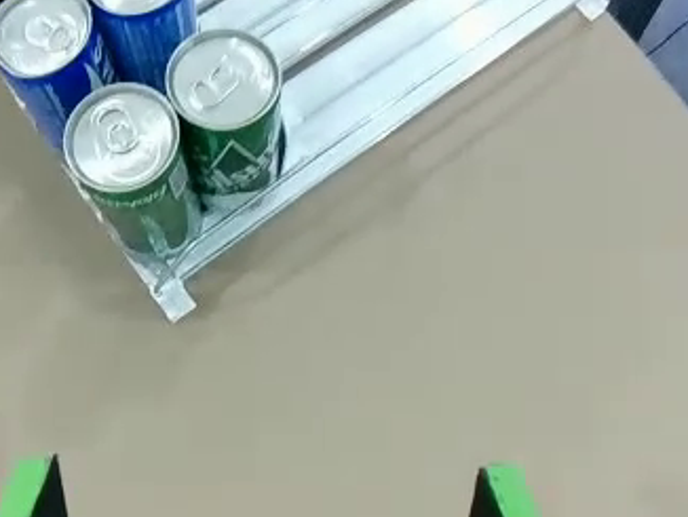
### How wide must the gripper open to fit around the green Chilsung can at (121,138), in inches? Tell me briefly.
Measured across, the green Chilsung can at (121,138) comes to 1.8 in.

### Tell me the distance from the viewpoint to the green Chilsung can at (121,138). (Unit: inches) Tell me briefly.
The green Chilsung can at (121,138) lies at roughly 13.0 in from the camera.

